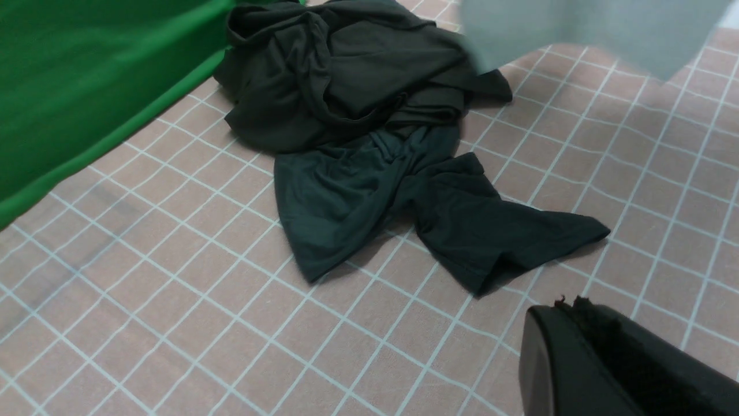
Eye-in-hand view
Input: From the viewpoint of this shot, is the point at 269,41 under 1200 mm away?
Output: yep
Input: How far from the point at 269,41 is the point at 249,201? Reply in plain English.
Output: Best guess: 192 mm.
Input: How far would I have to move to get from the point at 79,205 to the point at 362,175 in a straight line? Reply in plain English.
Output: Somewhere around 299 mm.
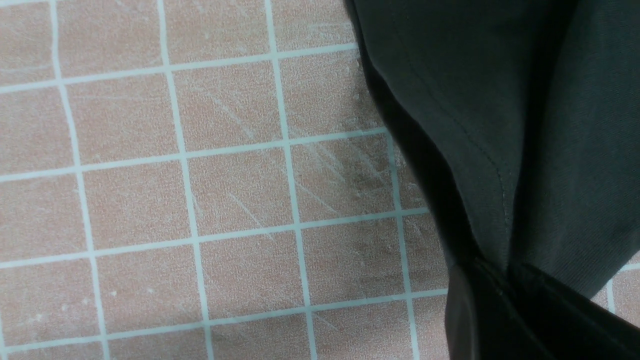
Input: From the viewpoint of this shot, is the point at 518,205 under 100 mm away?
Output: nope
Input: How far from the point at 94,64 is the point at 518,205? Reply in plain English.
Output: Best guess: 197 mm.
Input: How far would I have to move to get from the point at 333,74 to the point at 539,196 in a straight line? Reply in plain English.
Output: Somewhere around 104 mm.
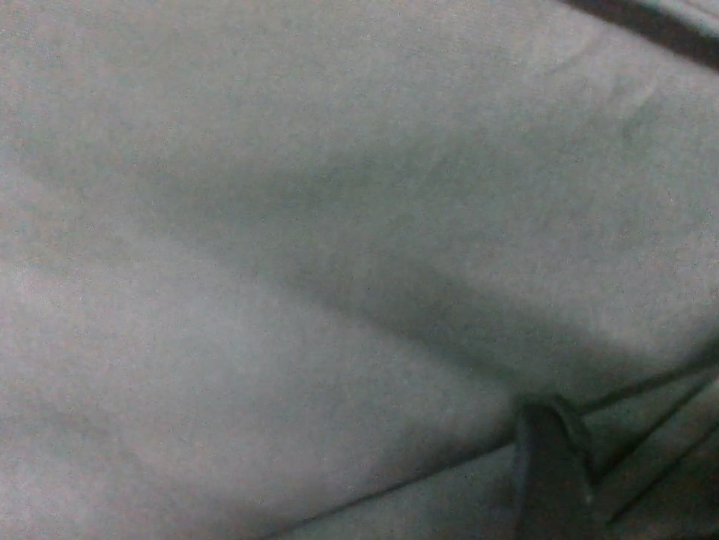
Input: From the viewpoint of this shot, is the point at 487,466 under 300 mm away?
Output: yep
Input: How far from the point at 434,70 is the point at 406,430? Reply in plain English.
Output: Best guess: 70 mm.
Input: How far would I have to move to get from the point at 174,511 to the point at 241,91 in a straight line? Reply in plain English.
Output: Somewhere around 92 mm.
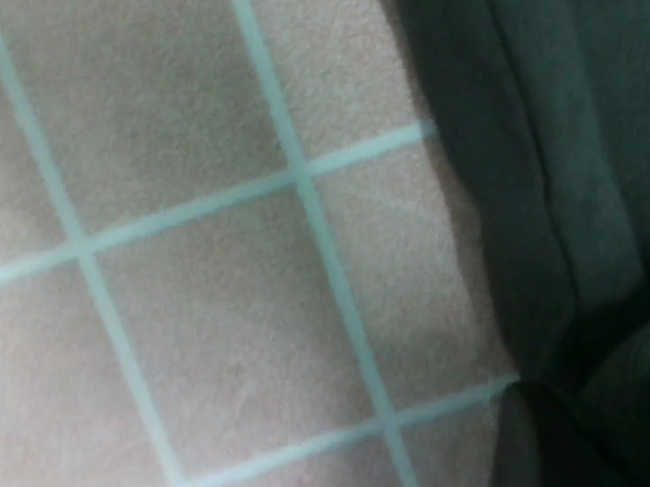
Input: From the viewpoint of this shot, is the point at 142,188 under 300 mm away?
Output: yep
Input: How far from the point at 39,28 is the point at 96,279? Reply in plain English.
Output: Best guess: 43 mm.
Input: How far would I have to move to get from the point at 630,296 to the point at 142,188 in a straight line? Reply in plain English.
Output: Somewhere around 85 mm.
